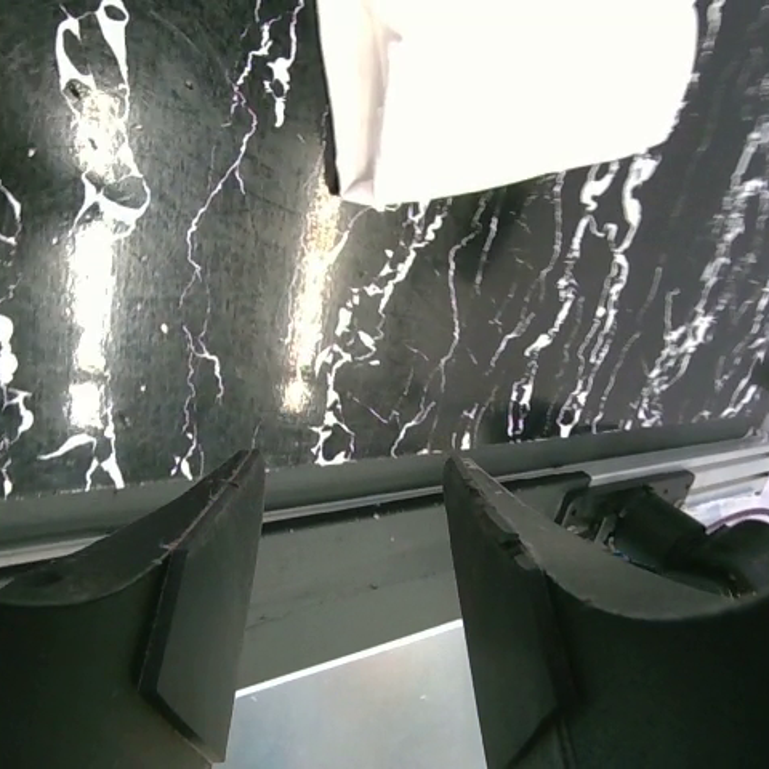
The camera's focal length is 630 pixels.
[request] which way to nudge the arm for the white t-shirt at (521,82), left or right
[reply] right
[request] How deep is the white t-shirt at (521,82) relative to the fingertips, in the gripper's pointing direction? (in centimetres) Leave out the unit.
[reply] 21.1
